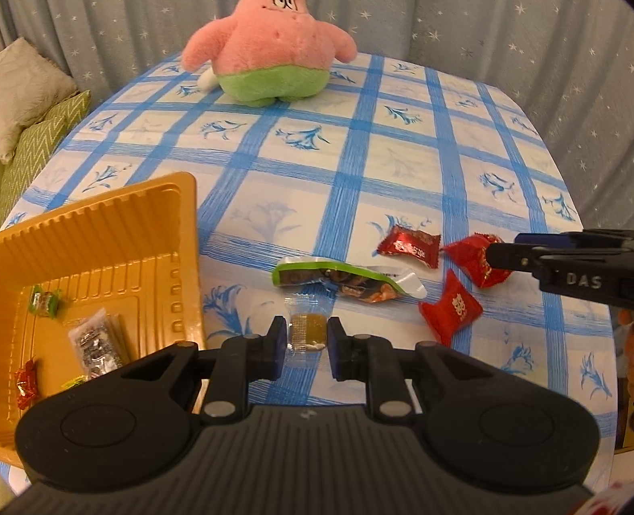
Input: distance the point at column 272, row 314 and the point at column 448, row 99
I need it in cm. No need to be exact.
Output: roughly 47 centimeters
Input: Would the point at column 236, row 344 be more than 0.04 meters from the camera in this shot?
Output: yes
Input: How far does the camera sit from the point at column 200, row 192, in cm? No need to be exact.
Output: Its depth is about 29 centimeters.
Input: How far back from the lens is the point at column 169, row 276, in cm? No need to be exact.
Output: Roughly 23 centimeters from the viewpoint.
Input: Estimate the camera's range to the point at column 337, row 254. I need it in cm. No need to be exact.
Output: Its depth is about 26 centimeters.
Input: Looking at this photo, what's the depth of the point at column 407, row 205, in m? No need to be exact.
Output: Looks like 0.29 meters.
